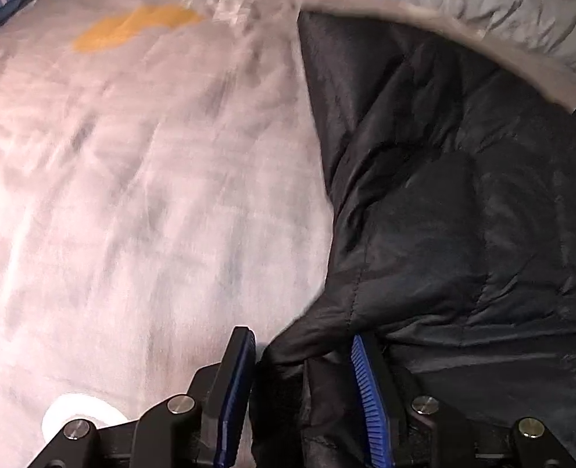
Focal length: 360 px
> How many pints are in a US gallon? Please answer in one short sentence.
There are 8 pints in a US gallon.
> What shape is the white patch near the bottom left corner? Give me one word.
Round
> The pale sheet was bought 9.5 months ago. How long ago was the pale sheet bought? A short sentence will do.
The pale sheet was bought 9.5 months ago.
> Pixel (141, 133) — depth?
20.2 centimetres
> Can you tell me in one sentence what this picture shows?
A dark, wrinkled piece of clothing or fabric lies on a pale sheet, with black gripper fingers at the bottom edge.
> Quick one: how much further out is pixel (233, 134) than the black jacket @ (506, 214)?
7.6 centimetres
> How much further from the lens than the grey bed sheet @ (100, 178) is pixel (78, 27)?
13.7 centimetres
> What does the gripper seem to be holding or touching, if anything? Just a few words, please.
A dark, wrinkled fabric
